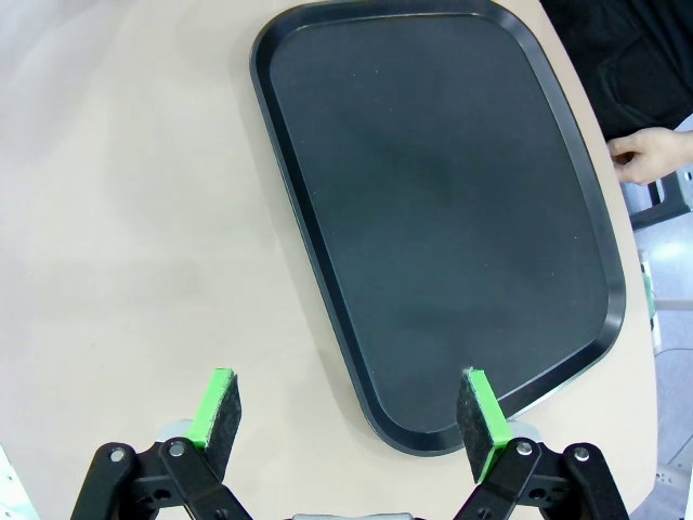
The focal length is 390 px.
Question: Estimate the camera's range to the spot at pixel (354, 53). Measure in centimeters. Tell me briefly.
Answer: Maybe 26.5 centimetres.

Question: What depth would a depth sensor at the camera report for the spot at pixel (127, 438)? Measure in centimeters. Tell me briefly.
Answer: It's roughly 21.7 centimetres from the lens.

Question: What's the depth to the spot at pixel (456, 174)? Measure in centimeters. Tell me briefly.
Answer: Maybe 27.7 centimetres.

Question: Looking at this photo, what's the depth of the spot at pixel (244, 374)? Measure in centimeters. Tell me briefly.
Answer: It's about 23.9 centimetres away.

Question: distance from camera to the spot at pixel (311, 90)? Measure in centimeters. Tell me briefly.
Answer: The camera is 25.6 centimetres from the spot at pixel (311, 90).

